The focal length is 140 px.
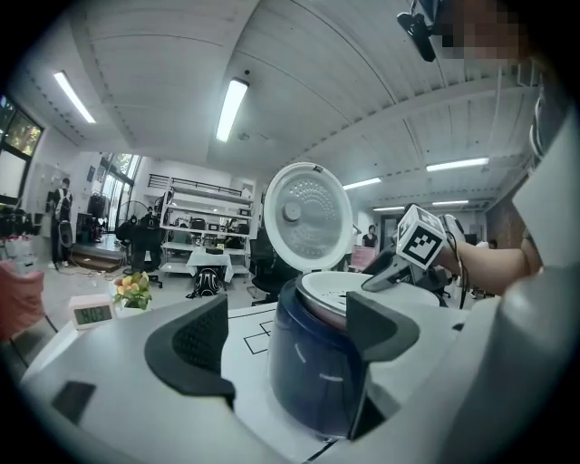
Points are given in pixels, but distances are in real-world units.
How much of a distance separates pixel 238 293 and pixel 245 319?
2126 millimetres

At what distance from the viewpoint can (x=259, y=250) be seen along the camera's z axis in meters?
2.565

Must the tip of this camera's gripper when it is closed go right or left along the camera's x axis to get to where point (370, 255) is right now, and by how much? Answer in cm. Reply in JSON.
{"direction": "right", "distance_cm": 121.3}

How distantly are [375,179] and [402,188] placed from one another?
188.2 cm

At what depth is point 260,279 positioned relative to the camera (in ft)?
6.028

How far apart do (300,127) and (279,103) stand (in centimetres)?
58.0

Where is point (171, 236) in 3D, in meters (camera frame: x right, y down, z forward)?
(-3.030, 0.168, 2.896)

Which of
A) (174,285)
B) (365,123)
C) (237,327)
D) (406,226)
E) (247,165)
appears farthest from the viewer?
(247,165)

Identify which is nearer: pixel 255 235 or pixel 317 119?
pixel 317 119

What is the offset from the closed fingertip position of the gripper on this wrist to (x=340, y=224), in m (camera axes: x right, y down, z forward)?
(0.141, -0.069, 0.273)

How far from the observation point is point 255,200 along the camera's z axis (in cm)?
360.1

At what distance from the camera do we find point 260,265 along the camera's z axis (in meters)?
2.061

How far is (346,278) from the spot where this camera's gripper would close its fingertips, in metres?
0.220

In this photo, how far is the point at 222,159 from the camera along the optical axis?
312.1 cm

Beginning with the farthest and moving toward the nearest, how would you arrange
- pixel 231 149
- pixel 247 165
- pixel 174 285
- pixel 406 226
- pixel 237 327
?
pixel 247 165, pixel 231 149, pixel 174 285, pixel 237 327, pixel 406 226

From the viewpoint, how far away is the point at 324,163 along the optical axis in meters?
3.062

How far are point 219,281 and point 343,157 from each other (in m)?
3.489

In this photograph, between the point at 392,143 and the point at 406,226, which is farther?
the point at 392,143

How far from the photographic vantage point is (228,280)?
2.198 metres

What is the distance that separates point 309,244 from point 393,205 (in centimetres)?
588.7

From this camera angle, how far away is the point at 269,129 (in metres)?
2.088

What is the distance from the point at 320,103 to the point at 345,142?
920 mm

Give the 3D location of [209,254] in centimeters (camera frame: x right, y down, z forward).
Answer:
(-133.9, 41.7, 210.6)

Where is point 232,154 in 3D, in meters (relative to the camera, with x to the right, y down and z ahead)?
(-1.349, -1.797, 2.889)

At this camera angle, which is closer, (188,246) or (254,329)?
(254,329)

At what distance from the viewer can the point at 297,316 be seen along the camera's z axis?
0.141m

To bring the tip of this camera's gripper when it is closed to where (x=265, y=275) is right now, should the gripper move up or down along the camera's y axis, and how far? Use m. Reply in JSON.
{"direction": "down", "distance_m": 0.656}
